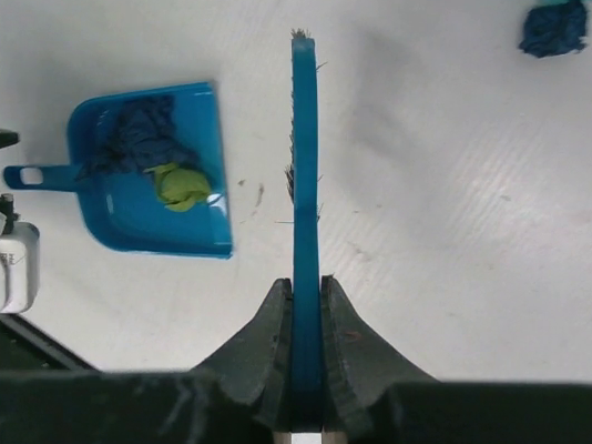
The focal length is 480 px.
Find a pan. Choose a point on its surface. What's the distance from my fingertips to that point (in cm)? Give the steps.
Where the fingertips would meet: at (308, 289), depth ≈ 14.9 cm
Pan: at (157, 200), depth ≈ 37.0 cm
Forward = object depth - fingertip depth = 37.0 - 14.9 = 22.1 cm
Right of the fingertips ≈ -11.8 cm
Down from the fingertips ≈ -4.2 cm
Distance = √(forward² + right² + down²) = √(22.1² + (-11.8)² + (-4.2)²) = 25.4 cm
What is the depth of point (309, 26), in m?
0.306
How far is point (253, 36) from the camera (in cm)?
31.7
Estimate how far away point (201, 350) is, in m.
0.401
